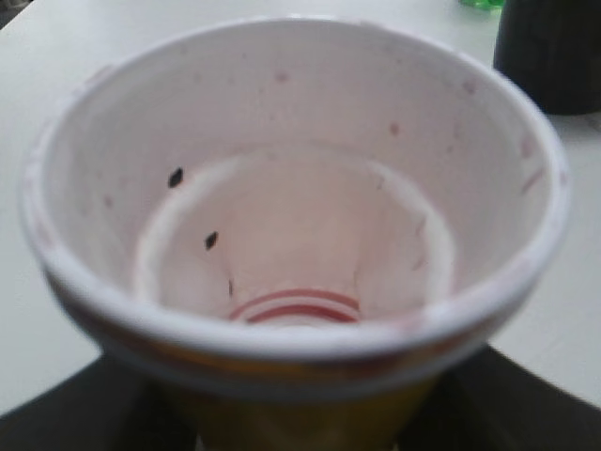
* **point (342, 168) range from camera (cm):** 10.1
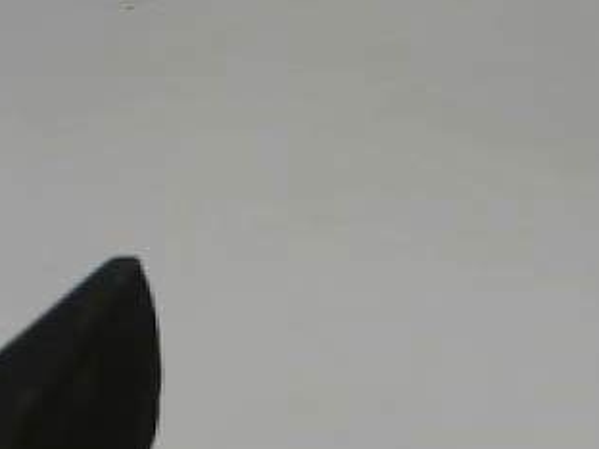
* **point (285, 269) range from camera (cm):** 36.2
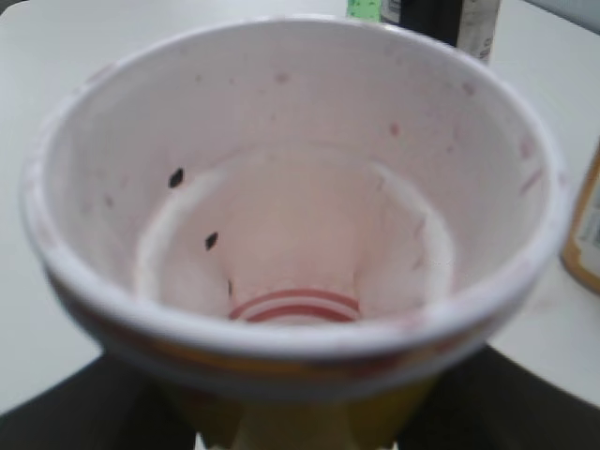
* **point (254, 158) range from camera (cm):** 10.2
